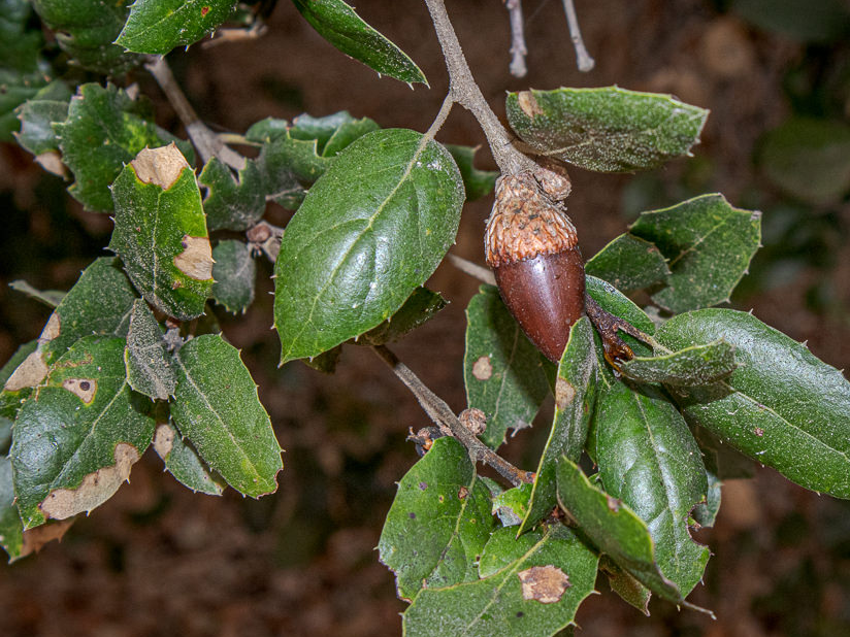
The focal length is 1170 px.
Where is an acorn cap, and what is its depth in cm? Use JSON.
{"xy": [525, 223], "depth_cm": 17.2}
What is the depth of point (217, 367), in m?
0.18
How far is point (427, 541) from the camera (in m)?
0.18
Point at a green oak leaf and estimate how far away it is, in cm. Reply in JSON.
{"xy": [786, 408], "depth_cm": 17.5}
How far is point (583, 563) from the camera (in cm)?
16.9
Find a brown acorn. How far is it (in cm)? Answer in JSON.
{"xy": [536, 259], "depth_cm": 17.0}
